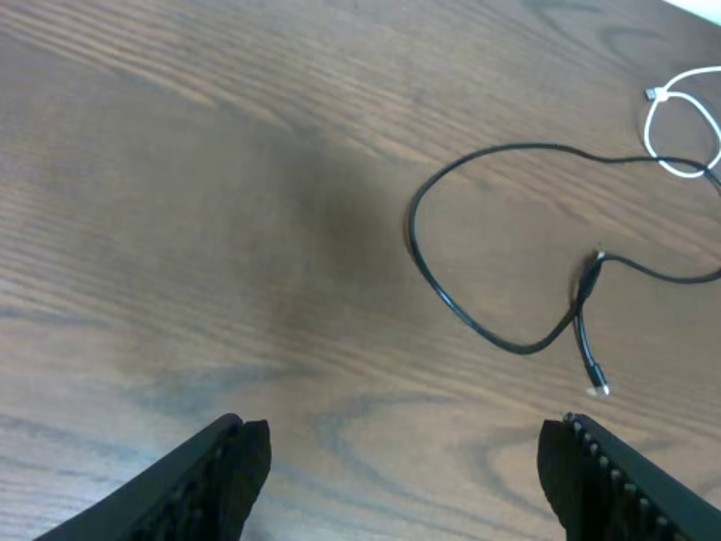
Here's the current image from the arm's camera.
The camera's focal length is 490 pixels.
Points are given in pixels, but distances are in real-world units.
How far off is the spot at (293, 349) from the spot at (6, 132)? Approximately 24.3 centimetres.
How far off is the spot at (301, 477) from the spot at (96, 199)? Approximately 23.2 centimetres.
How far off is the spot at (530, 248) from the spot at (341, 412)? Approximately 21.1 centimetres.
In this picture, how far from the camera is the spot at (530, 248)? Somewhere near 41.1 centimetres.
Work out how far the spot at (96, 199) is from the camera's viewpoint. It's roughly 34.9 centimetres from the lens.
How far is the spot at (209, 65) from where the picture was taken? Somewhere near 40.1 centimetres.
